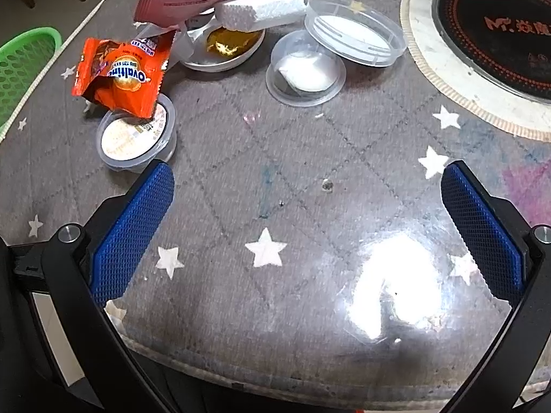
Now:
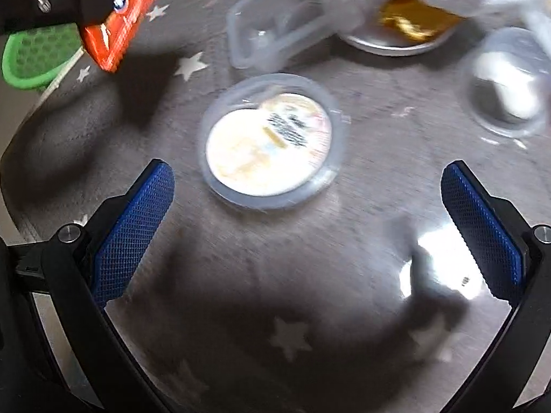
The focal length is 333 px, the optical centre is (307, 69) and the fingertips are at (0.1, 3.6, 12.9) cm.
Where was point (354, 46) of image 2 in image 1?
[193, 69]
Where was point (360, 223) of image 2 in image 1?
[203, 177]
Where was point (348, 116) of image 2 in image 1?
[191, 113]
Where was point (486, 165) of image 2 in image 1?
[288, 127]
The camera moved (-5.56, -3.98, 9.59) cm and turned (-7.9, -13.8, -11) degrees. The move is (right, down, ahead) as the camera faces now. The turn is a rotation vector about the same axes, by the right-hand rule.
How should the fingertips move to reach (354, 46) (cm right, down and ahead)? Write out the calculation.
In image 1: (193, 69)
Lens distortion: too large to triangulate
Depth ≈ 20.2 cm
Right of the camera = (x - centre x) · depth / focal length = (354 - 307) · 20.2 / 333 = 2.9 cm
Down from the camera = (y - centre y) · depth / focal length = (46 - 69) · 20.2 / 333 = -1.4 cm
Offset = (right, down, depth) - fingertips = (2.9, -1.4, 20.2) - (0.1, 3.6, 12.9) = (2.8, -5.0, 7.3) cm
Would closing now pinch that exact spot? no
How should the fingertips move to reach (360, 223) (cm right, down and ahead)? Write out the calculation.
In image 1: (203, 177)
Lens distortion: noticeable, but triangulation still works here
With the camera's turn undone = (203, 177) rotated by (7.9, 13.8, 11) degrees = (275, 112)
Disparity in y = 112 - 223 = -111 px
Pixels from centre = 112 - 69 = 43 px
Depth = (focal length · move down - pixels from centre · move ahead) / disparity = (333 · (-3.98) - 43 · 9.59) / (-111) = (-1325.34 - 412.37) / (-111) = -1737.71 / (-111) = 15.7 cm
Right of the camera ≈ 2.7 cm
Down from the camera ≈ 8.0 cm
Offset = (right, down, depth) - fingertips = (2.7, 8.0, 15.7) - (0.1, 3.6, 12.9) = (2.6, 4.4, 2.8) cm
Would closing now pinch that exact spot? no
